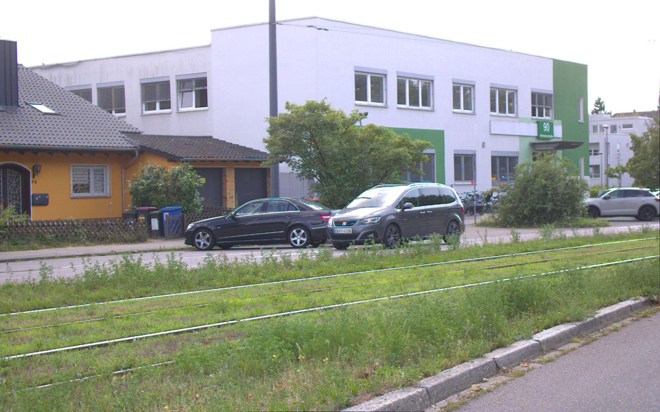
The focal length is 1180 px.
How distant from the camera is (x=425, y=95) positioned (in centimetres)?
6372

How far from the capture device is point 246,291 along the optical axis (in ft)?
55.4

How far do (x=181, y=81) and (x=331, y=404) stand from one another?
172ft

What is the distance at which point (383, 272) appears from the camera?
20.3m

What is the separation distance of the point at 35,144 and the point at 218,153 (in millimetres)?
7632

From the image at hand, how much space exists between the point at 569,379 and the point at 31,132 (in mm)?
37267

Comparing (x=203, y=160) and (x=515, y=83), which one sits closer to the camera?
(x=203, y=160)

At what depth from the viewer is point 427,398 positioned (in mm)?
7604

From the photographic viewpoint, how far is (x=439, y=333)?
9524mm

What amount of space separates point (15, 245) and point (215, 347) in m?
23.3

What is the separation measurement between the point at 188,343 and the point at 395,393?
13.7ft

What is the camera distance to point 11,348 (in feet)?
36.1

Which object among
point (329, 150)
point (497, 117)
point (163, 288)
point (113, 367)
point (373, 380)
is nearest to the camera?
point (373, 380)

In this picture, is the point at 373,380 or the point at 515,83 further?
the point at 515,83

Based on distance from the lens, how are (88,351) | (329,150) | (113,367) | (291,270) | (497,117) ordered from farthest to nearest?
(497,117) > (329,150) > (291,270) > (88,351) > (113,367)

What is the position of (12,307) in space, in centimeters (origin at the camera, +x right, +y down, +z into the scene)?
(-394, 131, 1471)

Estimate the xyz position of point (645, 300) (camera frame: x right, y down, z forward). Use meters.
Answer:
(3.58, 1.10, 13.29)

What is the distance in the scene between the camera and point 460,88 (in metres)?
62.5

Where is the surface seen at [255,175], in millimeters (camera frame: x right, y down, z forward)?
(-3048, -1078, 49648)

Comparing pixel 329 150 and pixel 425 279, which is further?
pixel 329 150

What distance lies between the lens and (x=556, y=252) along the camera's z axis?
25578 millimetres

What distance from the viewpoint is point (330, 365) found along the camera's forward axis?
30.4ft

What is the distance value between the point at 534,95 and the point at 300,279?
5208 cm
